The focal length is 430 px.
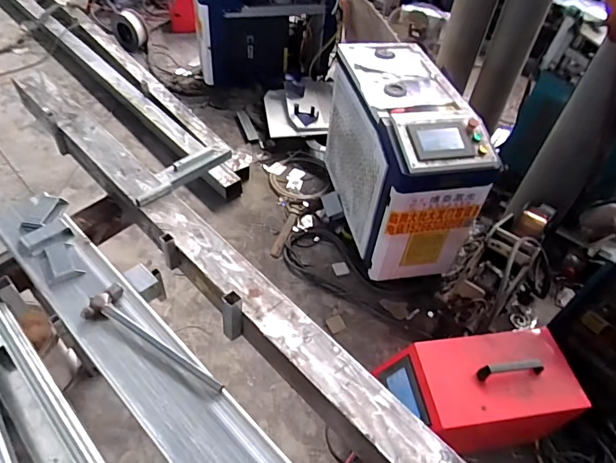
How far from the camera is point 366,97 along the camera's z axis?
5.223 ft

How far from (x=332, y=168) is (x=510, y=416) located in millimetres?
1297

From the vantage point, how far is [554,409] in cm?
120.4

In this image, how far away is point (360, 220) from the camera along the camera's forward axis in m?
1.82

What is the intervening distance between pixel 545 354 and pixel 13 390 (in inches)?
53.48

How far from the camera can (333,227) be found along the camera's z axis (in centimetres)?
206.3

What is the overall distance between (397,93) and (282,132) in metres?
0.90

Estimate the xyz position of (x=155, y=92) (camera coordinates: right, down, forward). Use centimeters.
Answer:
(-89.6, -81.7, 252.7)

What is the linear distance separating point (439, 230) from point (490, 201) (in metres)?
0.89

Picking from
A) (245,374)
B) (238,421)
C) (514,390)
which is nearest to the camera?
(238,421)

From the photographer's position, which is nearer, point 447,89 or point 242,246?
point 447,89

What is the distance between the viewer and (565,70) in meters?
1.84

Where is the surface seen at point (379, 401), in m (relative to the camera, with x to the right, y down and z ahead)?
(0.135, 0.320, 0.811)

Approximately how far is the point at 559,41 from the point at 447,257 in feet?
3.37

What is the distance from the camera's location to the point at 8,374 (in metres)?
0.80

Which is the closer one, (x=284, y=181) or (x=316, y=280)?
(x=316, y=280)

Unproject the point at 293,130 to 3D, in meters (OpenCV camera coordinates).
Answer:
(-0.083, -0.562, 2.386)

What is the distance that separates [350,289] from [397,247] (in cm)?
32.8

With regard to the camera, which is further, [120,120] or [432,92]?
[120,120]

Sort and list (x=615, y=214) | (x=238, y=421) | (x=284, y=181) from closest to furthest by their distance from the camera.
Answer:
(x=238, y=421) → (x=615, y=214) → (x=284, y=181)

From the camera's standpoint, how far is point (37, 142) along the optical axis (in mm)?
2329

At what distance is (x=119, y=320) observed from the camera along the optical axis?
0.91 meters

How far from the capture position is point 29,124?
2429 millimetres
